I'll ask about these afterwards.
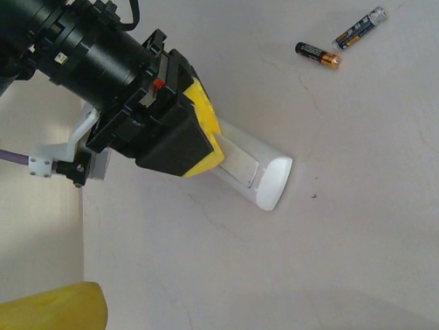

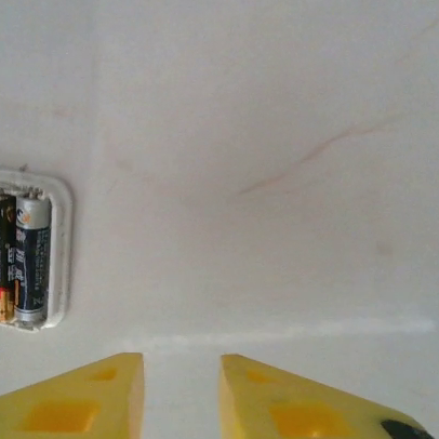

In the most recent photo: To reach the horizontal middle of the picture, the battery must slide right.
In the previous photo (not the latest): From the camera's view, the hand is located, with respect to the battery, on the left.
